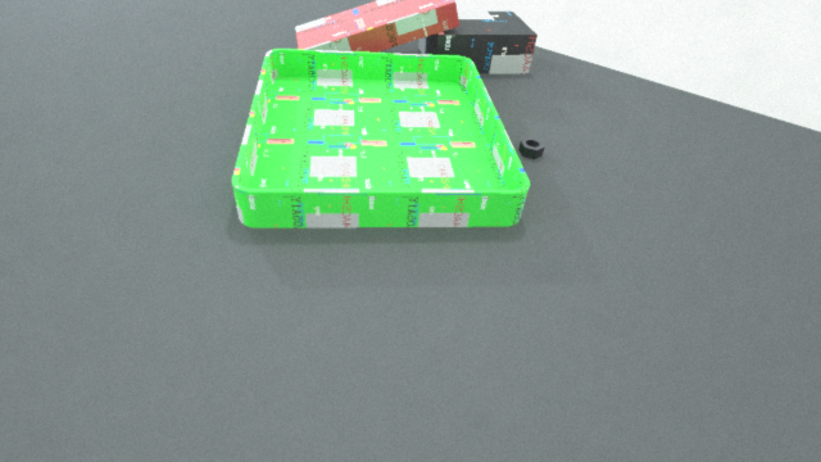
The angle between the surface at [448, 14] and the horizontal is 90 deg.
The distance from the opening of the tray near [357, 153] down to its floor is 23 mm.
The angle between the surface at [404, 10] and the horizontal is 17 deg.
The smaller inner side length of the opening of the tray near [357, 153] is 169 mm.
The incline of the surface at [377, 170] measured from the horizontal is 0 deg.
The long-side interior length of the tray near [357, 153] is 194 mm.
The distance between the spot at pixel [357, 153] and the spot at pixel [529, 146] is 127 mm.
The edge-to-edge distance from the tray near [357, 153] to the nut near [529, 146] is 20 mm.
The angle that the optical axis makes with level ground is 41 deg.
